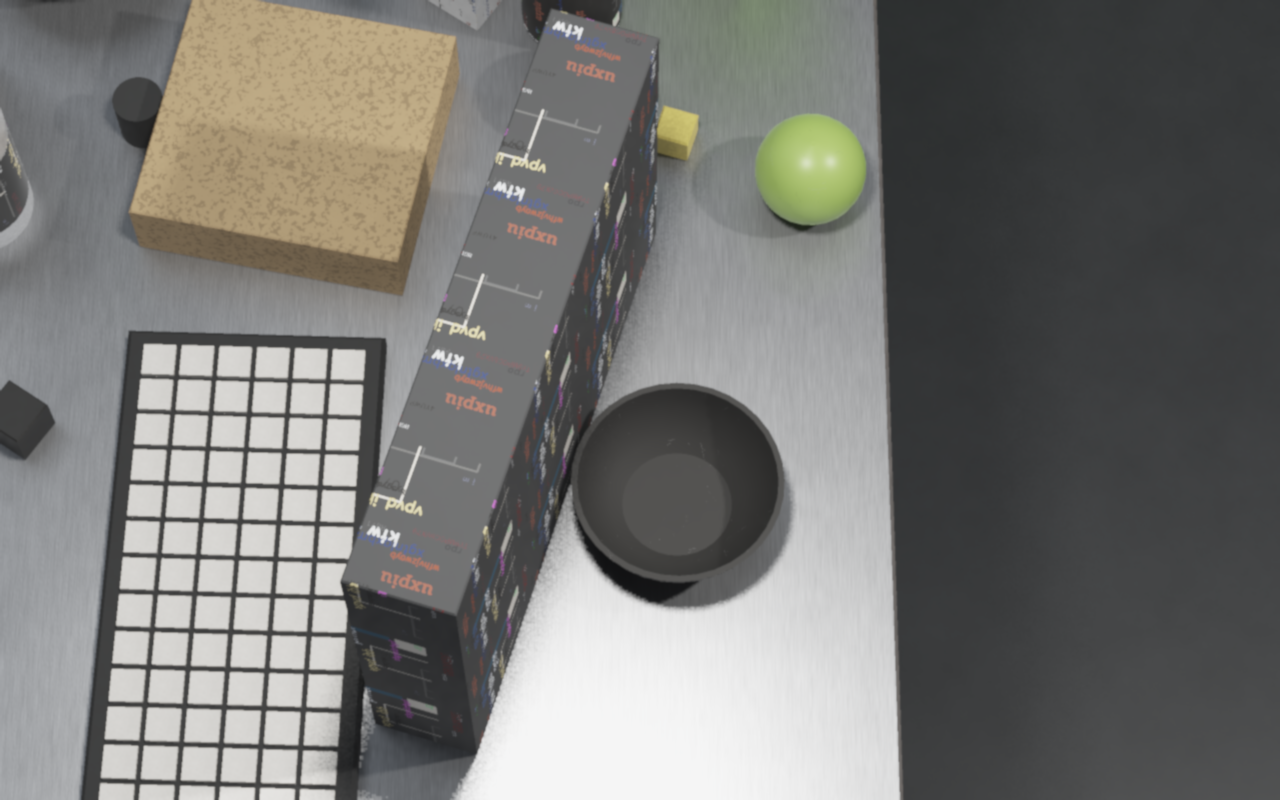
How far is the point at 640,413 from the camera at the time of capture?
5.142 ft

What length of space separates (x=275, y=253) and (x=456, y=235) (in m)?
0.095

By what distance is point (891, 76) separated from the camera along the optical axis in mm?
2505

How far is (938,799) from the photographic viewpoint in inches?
89.54

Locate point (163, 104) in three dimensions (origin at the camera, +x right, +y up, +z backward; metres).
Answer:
(-0.243, 0.151, -1.614)

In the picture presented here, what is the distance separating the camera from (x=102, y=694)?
1.519 meters

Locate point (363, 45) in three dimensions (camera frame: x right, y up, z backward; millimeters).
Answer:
(-142, 182, -1628)

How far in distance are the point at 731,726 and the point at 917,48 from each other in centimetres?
109.3

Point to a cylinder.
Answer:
(137, 109)

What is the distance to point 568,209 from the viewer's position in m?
1.409

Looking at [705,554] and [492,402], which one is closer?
[492,402]

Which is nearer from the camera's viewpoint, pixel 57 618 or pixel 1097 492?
pixel 57 618

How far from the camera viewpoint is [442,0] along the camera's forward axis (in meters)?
1.673

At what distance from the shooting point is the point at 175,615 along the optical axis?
1532 millimetres

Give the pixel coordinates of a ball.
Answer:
(810, 169)

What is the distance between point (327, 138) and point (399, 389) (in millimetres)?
133

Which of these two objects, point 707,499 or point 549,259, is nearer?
point 549,259

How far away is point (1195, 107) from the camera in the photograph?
2495 millimetres

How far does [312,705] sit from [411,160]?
0.284 metres
